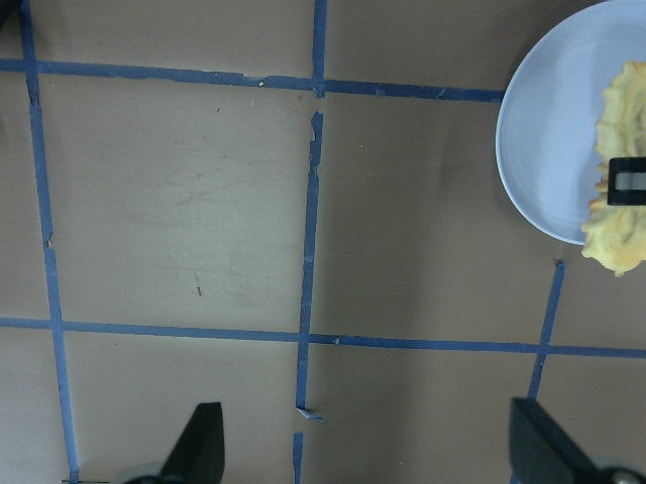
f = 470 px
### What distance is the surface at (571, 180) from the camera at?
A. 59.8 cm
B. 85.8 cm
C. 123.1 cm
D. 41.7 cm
D

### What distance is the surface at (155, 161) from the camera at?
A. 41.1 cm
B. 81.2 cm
A

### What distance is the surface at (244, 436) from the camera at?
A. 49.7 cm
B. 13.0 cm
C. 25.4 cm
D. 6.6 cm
A

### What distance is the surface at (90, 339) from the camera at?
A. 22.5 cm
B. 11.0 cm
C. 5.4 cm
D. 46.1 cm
D

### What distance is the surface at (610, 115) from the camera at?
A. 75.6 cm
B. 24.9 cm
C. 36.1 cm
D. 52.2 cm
C

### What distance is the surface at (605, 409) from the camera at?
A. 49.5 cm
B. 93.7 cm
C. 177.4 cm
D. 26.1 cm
A

